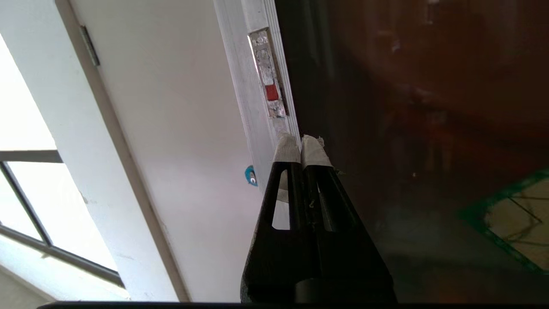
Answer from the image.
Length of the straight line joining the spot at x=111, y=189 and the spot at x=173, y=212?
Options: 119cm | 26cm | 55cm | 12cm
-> 26cm
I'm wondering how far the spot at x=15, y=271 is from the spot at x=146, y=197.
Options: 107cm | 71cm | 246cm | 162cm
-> 246cm
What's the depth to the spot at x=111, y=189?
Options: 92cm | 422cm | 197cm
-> 92cm
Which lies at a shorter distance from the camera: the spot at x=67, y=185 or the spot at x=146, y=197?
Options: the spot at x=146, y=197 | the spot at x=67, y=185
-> the spot at x=146, y=197
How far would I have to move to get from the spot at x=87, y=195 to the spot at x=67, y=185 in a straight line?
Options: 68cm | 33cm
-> 33cm
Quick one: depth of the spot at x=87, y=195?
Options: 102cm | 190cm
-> 102cm
